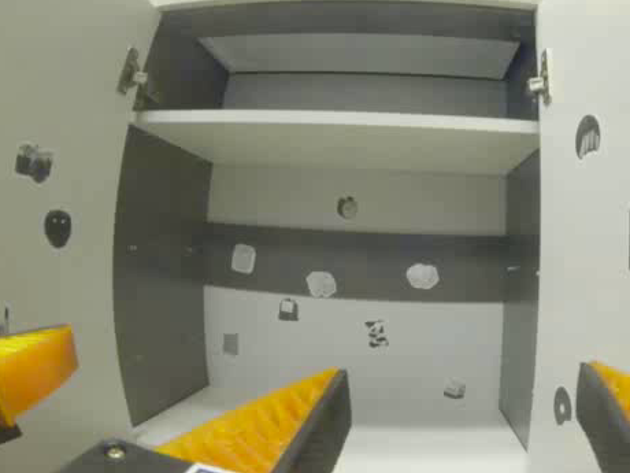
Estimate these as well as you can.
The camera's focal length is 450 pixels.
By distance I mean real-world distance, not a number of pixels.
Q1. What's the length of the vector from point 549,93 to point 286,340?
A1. 0.564 m

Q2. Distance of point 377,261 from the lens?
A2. 0.671 m

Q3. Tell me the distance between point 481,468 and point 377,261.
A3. 0.373 m

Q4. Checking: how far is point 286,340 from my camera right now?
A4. 0.703 m

